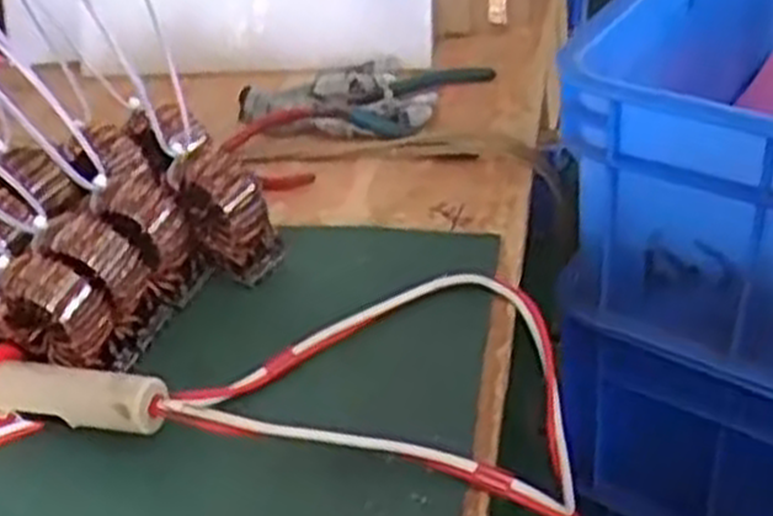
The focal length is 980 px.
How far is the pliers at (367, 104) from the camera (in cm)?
77.2
